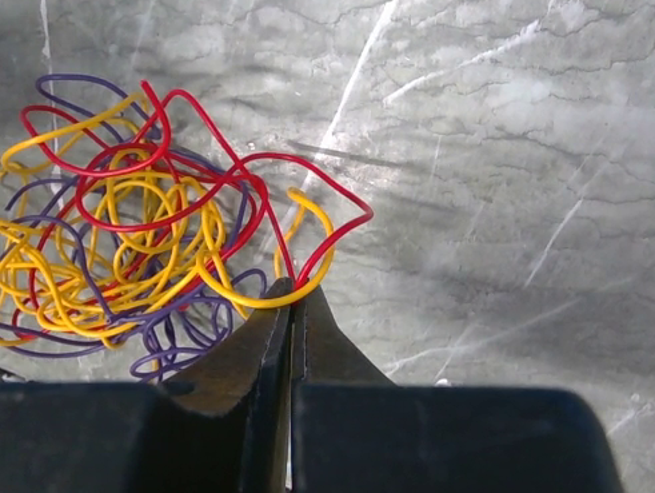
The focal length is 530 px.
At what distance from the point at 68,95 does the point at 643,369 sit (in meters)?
0.224

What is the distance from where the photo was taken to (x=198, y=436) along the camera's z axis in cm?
4.5

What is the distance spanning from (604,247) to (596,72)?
0.049m

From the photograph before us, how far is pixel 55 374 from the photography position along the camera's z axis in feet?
0.874

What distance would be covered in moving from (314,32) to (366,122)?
0.032m

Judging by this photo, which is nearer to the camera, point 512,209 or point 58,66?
point 512,209

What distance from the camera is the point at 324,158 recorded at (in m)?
0.173

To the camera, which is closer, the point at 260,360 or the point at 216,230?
the point at 260,360

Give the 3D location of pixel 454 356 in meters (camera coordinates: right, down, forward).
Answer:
(0.043, 0.037, 0.180)

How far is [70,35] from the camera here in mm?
194

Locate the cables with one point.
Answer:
(120, 242)

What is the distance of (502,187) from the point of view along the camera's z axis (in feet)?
0.511

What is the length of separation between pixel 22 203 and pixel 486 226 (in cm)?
20.1

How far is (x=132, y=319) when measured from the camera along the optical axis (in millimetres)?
188

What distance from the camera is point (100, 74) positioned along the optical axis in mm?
194

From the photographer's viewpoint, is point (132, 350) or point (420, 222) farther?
point (132, 350)

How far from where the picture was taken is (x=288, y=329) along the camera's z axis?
0.354ft

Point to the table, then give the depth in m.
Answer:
[520, 108], 0.147 m

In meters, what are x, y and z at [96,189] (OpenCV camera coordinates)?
(-0.089, -0.022, 0.200)
